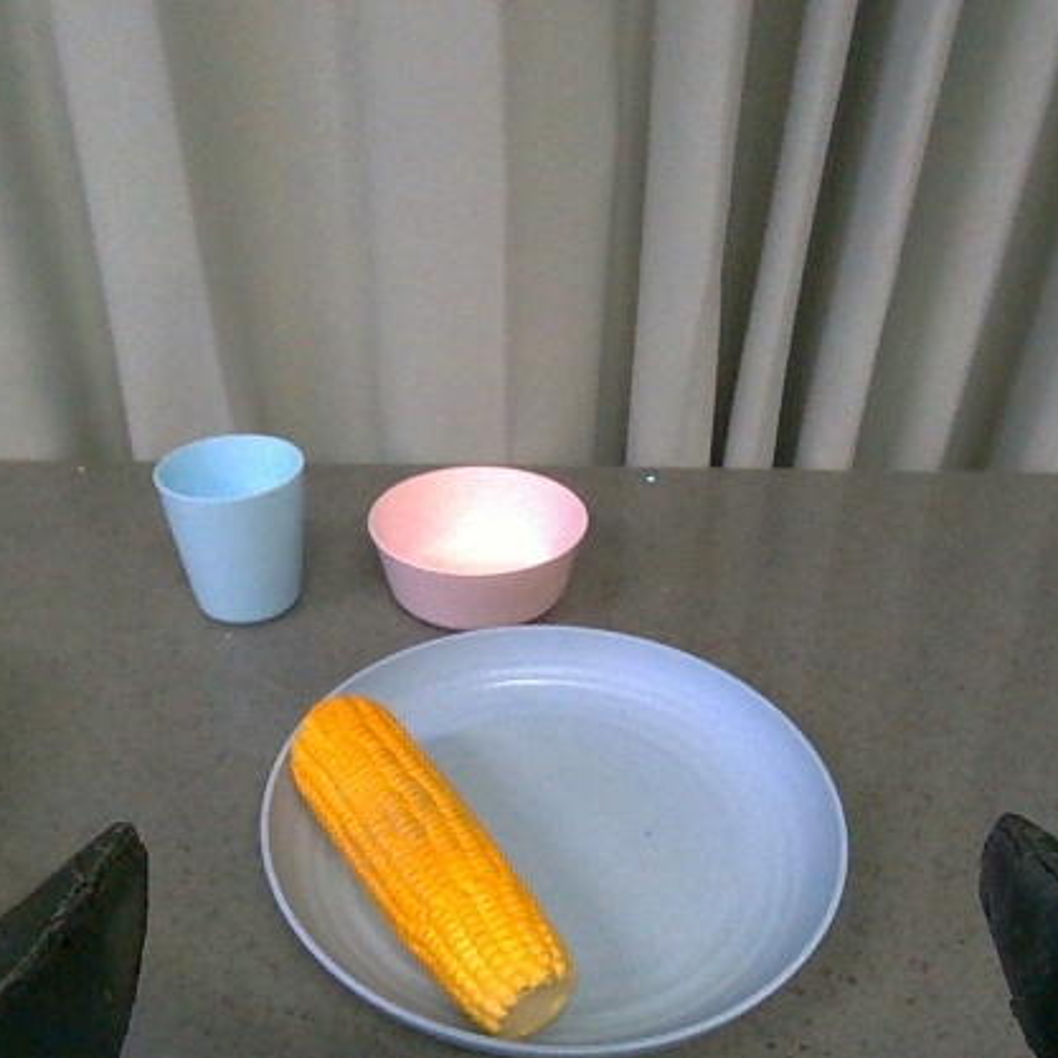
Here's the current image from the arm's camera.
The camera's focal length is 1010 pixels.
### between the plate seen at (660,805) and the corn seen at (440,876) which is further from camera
the plate

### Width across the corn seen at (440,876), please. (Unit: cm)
4.5 centimetres

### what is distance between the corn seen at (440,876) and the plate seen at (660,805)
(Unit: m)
0.126 metres

